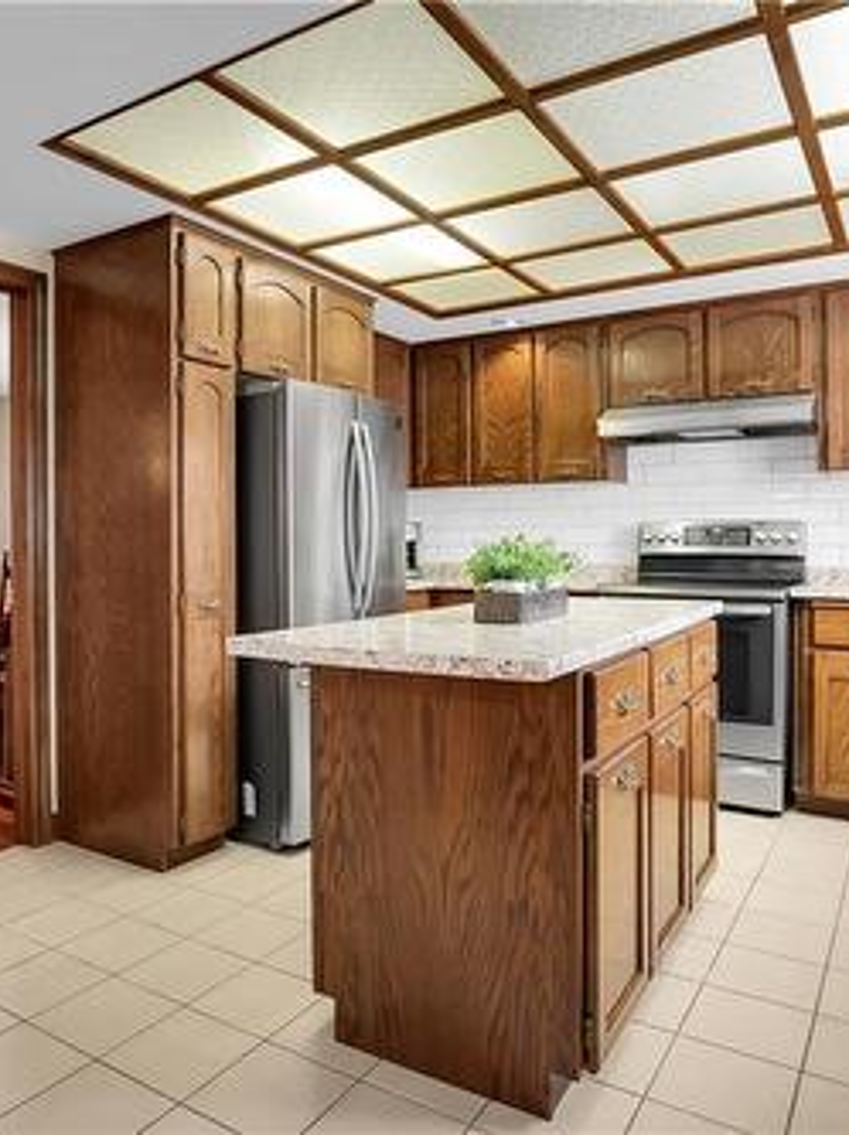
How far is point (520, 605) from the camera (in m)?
2.178
